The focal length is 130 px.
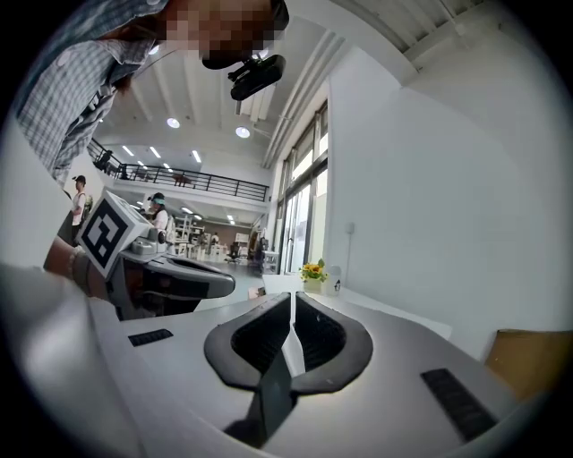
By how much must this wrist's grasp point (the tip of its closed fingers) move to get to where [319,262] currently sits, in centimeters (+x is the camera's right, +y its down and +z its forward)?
(19.6, 19.6, 81.3)

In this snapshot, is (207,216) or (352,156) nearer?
(352,156)

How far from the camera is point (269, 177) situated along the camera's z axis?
5.619m

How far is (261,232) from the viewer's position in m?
4.731

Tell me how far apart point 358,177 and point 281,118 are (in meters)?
3.703

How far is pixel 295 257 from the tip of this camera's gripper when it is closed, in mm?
2934

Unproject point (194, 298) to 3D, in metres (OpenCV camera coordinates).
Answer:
(-0.101, 0.074, 0.113)

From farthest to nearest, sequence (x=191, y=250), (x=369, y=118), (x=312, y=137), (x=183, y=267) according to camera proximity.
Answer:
(x=191, y=250) → (x=312, y=137) → (x=369, y=118) → (x=183, y=267)

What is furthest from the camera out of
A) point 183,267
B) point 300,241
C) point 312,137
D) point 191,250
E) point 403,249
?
point 191,250

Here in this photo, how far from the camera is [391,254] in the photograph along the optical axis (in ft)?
2.412

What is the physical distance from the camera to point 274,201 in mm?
4953

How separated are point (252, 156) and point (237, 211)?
8.126ft

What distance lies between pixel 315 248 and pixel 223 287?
2237mm

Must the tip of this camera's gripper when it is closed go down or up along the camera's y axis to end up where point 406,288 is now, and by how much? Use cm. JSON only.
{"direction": "down", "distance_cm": 29.5}

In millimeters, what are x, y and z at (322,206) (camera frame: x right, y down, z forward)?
(523, -356, 2265)

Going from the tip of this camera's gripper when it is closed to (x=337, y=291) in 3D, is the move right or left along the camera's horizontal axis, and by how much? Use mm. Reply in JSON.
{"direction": "right", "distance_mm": 281}

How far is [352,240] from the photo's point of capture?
109.8cm

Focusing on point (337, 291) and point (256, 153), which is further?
point (256, 153)

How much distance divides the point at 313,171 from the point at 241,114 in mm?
3391

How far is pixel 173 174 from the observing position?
4.665 m

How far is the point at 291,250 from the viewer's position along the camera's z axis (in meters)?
3.229

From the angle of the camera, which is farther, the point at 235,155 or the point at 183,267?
the point at 235,155

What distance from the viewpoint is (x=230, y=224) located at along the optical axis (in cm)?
540.8

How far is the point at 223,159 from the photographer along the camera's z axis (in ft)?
16.349

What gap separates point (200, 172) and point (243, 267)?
4.249 m

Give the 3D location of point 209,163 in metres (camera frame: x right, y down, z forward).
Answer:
(-3.413, -2.652, 4.814)

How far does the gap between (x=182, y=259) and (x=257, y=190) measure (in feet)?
18.883
